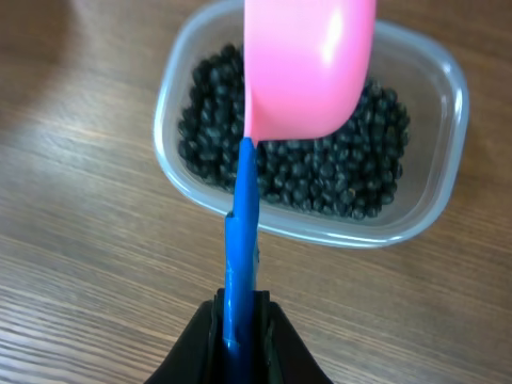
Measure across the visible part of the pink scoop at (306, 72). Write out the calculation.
Real size: about 3.8 cm
Endpoints: (245, 72), (366, 72)
Size in the image = 366 - 245 = 121 px
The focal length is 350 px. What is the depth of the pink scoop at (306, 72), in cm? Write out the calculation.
Distance = focal length * real size / size in the image = 350 * 3.8 / 121 = 11.0 cm
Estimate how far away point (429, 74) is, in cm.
19.2
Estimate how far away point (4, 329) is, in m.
0.253
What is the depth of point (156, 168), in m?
0.255
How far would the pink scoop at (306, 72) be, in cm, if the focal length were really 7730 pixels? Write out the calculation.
Distance = focal length * real size / size in the image = 7730 * 3.8 / 121 = 242.8 cm
